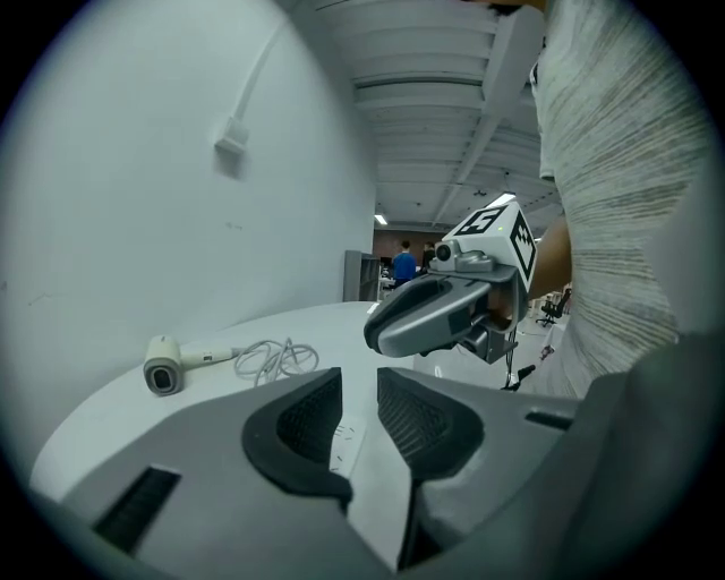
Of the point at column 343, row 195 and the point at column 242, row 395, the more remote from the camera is the point at column 343, row 195.
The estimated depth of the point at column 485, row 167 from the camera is 1.977 m.
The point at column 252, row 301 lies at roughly 0.530 m from the camera.
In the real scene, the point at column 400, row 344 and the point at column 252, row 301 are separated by 0.581 m, point to point.
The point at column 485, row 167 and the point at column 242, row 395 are 3.370 m apart.
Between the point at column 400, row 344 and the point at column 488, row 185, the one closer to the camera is the point at column 400, row 344.
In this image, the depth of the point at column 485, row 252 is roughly 0.135 m.
